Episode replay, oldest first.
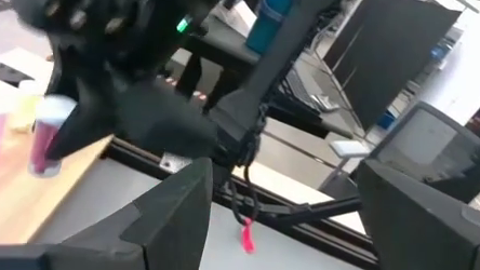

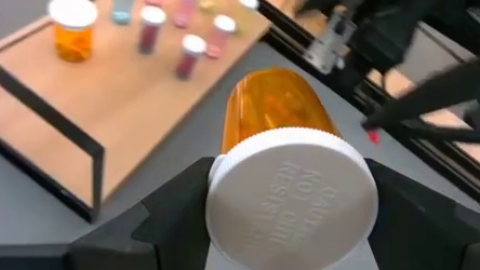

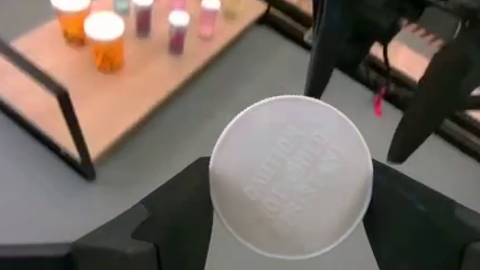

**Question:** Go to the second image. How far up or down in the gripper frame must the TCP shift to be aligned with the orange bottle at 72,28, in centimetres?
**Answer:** 1.4 centimetres up.

